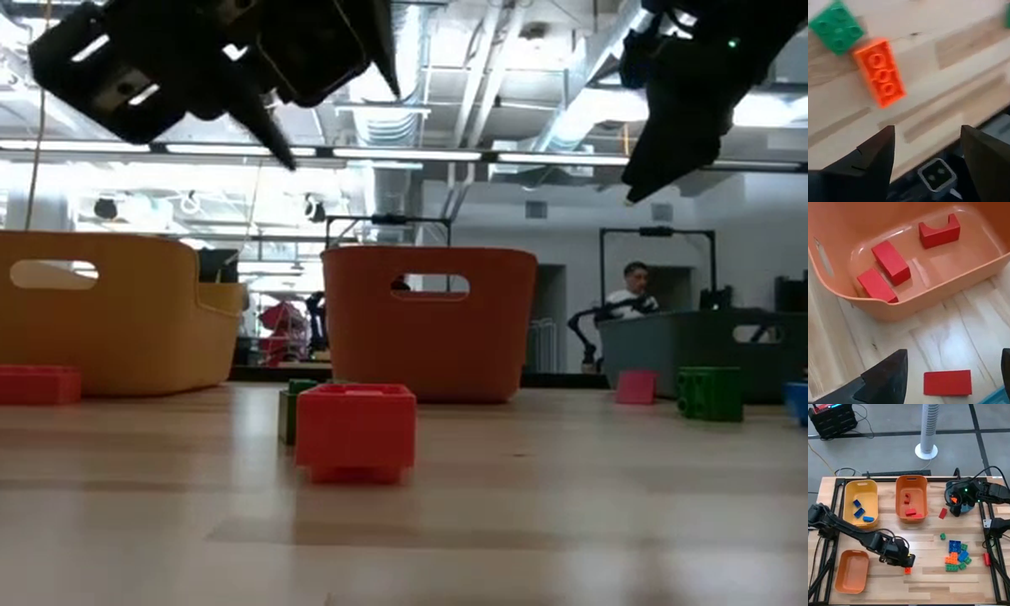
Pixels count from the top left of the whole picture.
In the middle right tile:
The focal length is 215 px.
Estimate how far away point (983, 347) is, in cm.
30.2
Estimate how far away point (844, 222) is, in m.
0.319
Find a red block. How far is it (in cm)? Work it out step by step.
Location: (948, 382)
Endpoints: (923, 383), (971, 383)
Size in pixels = 971 - 923 = 48 px
Physical size ≈ 6.4 cm
Distance from the camera = focal length * physical size / size in pixels = 215 * 6.4 / 48 = 28.7 cm
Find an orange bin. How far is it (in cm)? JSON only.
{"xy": [916, 261], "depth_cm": 34.6}
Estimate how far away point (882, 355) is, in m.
0.300
